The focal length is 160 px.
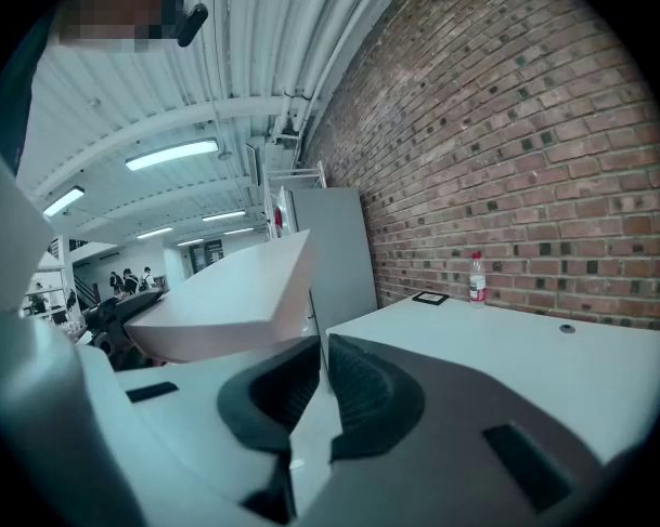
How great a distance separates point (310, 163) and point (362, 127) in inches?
49.88

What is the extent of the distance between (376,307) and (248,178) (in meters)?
3.50

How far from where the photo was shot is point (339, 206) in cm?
109.0

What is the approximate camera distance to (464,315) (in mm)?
550

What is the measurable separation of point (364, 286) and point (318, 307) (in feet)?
1.23

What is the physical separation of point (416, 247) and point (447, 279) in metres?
0.24

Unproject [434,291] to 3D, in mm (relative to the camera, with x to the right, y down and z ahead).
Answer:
(572, 158, 815)

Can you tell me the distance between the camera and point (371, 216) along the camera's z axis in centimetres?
118.2

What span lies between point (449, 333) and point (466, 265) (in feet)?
1.09

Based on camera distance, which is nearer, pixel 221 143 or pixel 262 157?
pixel 221 143

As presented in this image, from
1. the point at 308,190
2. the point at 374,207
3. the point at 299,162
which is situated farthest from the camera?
the point at 299,162

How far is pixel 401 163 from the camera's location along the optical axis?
805 mm

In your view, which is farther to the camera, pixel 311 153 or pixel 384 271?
pixel 311 153

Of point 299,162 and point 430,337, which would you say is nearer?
point 430,337

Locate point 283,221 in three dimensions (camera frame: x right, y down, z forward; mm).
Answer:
(-324, -294, 1089)

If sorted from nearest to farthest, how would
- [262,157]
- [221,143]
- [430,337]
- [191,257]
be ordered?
[430,337], [221,143], [262,157], [191,257]

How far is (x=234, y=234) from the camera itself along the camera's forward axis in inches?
146.77

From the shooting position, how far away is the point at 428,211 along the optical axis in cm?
74.4

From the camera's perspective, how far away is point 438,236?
72.8 centimetres

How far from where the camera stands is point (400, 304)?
0.81 m

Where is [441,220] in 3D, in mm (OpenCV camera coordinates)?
(538, -204, 688)

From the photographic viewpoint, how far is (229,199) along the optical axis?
11.039 ft

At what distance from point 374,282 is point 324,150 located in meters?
1.50
